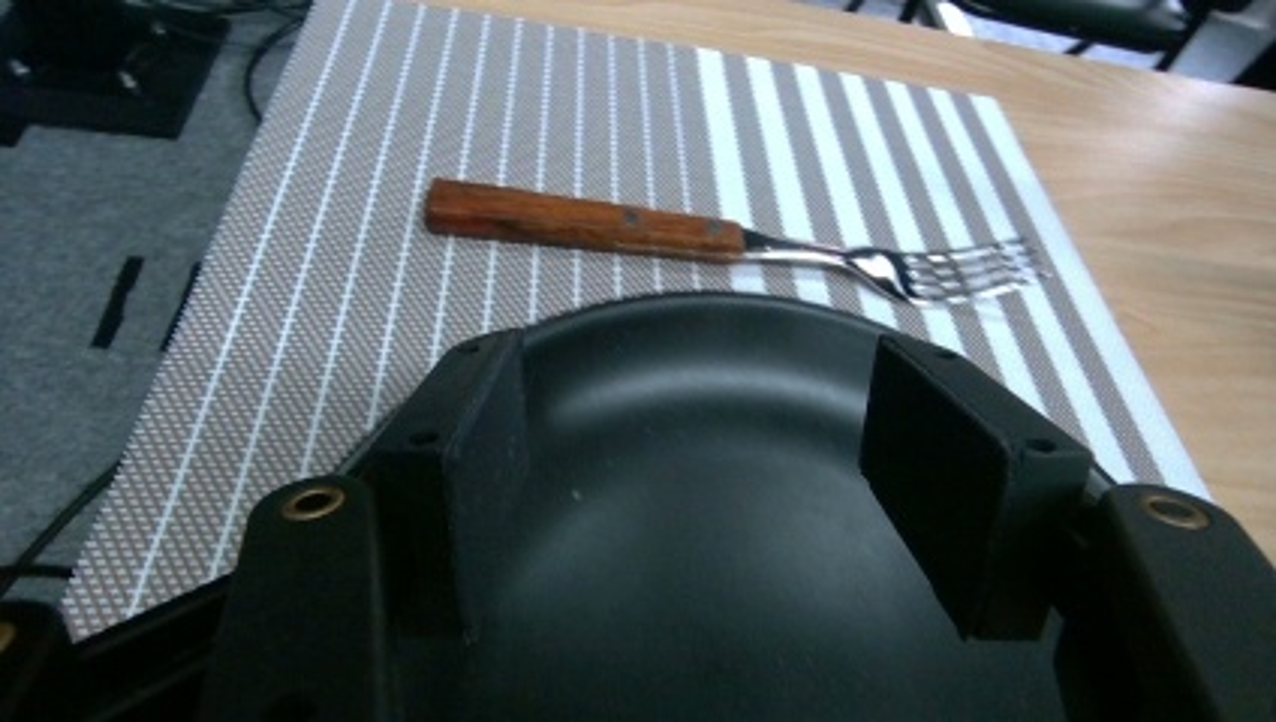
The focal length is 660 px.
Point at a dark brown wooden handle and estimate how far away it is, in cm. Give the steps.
Pixel: (470, 209)
Endpoints: (425, 204), (742, 238)
Apparent size = sqrt((742 - 425)^2 + (238 - 204)^2) = 319 px
True size ≈ 9.8 cm
Depth = focal length * true size / apparent size = 660 * 9.8 / 319 = 20.3 cm
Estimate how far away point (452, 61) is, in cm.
24.4
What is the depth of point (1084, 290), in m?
0.25
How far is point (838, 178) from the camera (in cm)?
25.3
